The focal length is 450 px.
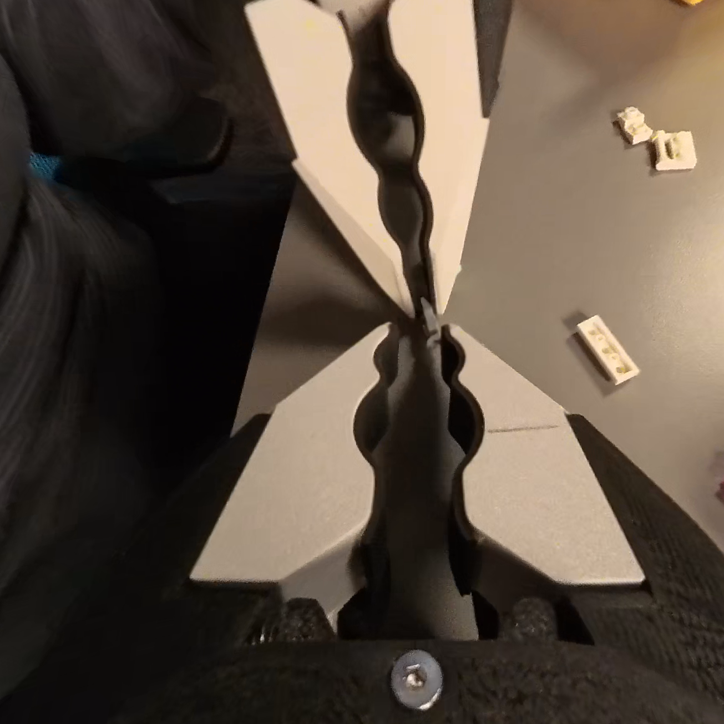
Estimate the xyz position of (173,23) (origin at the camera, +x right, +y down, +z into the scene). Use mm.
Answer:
(-85, -160, 229)

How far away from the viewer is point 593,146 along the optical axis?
0.579 ft

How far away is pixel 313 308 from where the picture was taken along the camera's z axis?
0.605 feet

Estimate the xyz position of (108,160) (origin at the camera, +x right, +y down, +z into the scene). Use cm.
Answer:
(-18.3, -15.0, 36.6)

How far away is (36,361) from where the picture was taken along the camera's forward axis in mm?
210

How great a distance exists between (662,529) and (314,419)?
2.64 inches

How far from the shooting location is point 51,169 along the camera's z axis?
34.8 cm

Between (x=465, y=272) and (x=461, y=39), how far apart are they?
0.073 m

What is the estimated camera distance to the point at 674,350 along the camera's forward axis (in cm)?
13.7

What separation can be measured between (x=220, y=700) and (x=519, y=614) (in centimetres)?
3.6

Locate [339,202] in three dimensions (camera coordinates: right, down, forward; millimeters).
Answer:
(-5, -51, 145)

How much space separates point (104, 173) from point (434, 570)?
36.3 centimetres

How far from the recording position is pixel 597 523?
67mm

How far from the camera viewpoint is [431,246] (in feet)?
0.479

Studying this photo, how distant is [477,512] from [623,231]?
140 mm

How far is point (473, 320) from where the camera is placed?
16.2cm

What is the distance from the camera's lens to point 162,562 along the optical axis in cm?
7.1

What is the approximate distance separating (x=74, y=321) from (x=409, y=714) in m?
0.239
